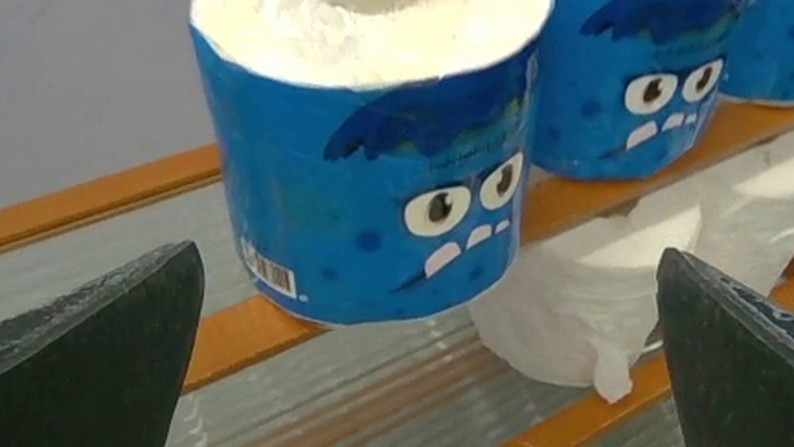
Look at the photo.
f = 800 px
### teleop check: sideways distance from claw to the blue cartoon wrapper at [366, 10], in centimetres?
2 centimetres to the left

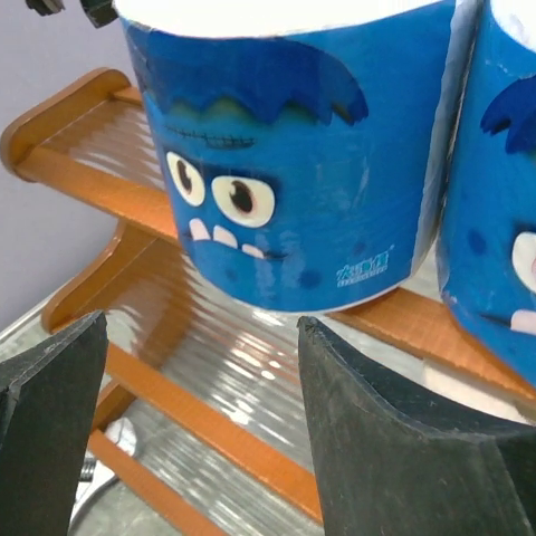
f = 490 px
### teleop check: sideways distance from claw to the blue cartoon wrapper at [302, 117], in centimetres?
3 centimetres to the right

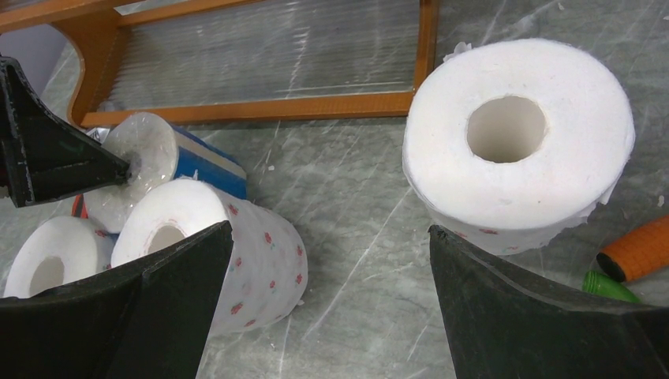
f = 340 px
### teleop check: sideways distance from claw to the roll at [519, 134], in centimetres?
11 centimetres to the right

